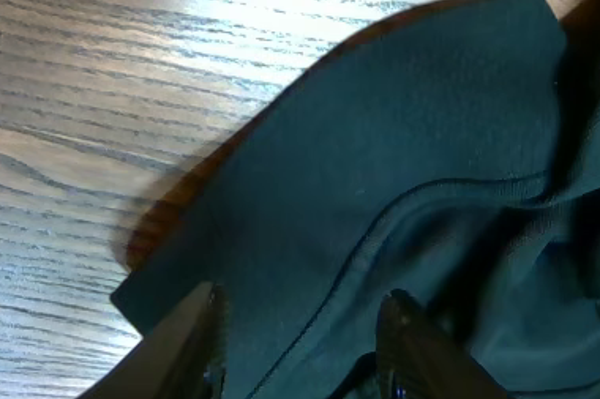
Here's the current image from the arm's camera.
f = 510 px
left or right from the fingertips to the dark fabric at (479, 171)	right
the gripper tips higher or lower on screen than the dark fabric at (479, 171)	lower
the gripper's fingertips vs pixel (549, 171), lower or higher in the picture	lower
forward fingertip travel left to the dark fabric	73 millimetres
